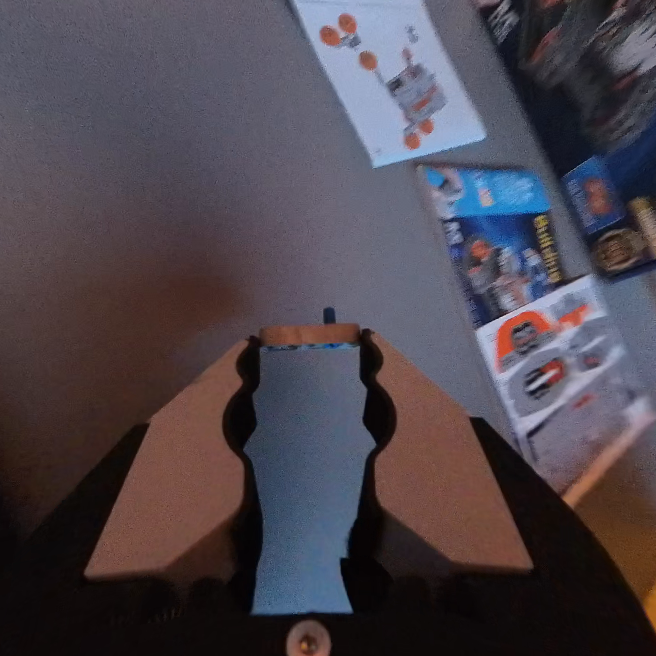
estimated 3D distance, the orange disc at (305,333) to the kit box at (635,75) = 31.5 centimeters
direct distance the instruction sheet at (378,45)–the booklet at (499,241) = 15.0 centimeters
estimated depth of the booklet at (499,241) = 28.1 centimeters
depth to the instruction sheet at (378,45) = 28.0 centimeters
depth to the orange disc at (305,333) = 14.8 centimeters
